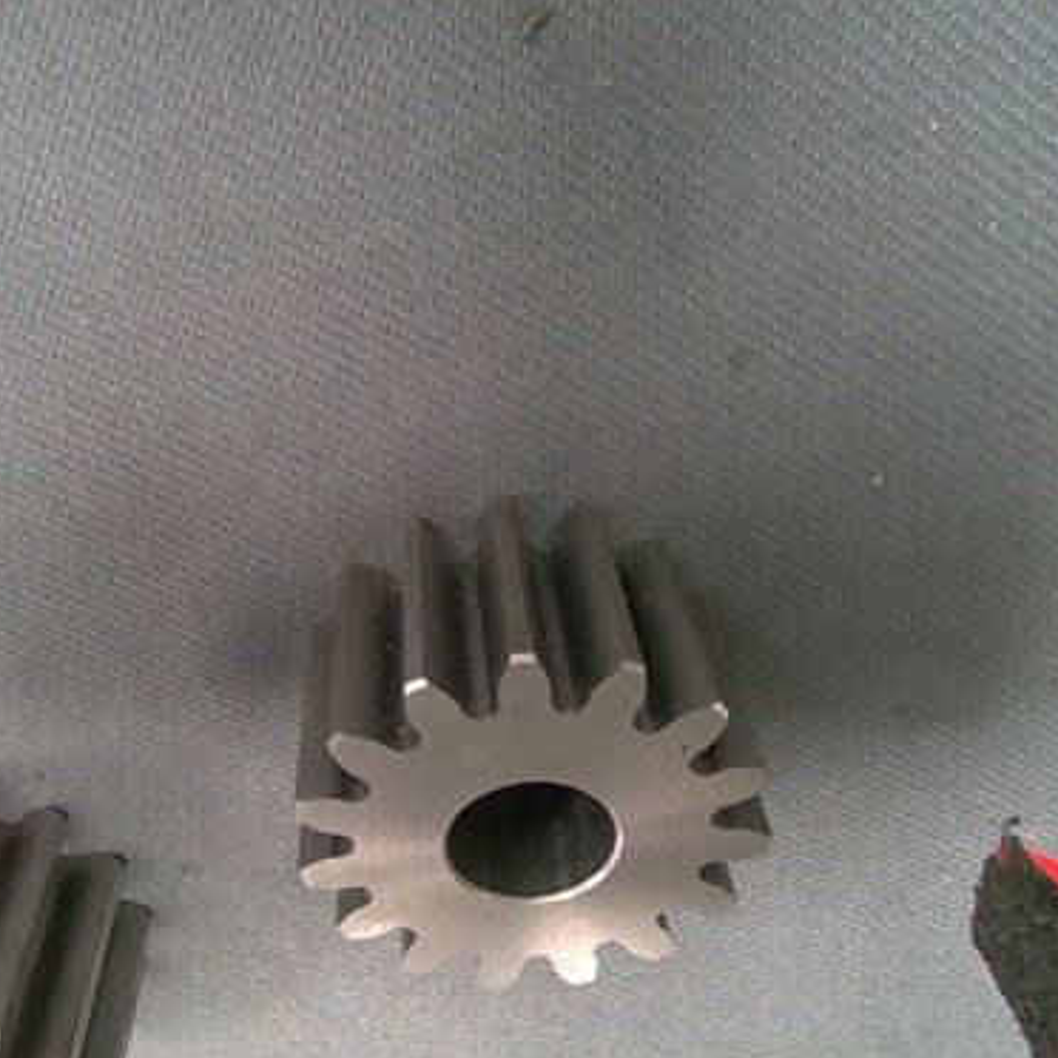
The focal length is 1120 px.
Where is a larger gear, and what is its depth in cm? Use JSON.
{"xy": [487, 772], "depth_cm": 9.4}
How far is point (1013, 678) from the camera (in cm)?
12.4
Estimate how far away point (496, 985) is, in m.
0.11
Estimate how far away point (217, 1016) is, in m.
0.16
